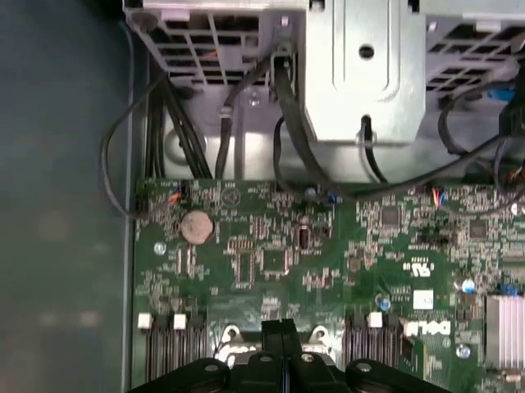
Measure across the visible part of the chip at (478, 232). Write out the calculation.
Actual size ~ 1.3 cm
Opposite edges: (478, 219), (478, 240)
Apparent size = 240 - 219 = 21 px
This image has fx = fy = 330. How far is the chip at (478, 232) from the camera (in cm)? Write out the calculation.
Distance = focal length * actual size / apparent size = 330 * 1.3 / 21 = 20.4 cm
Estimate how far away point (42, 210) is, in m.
0.121
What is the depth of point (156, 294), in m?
0.205
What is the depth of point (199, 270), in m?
0.205
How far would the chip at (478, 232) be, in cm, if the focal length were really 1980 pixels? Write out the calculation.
Distance = focal length * actual size / apparent size = 1980 * 1.3 / 21 = 122.6 cm
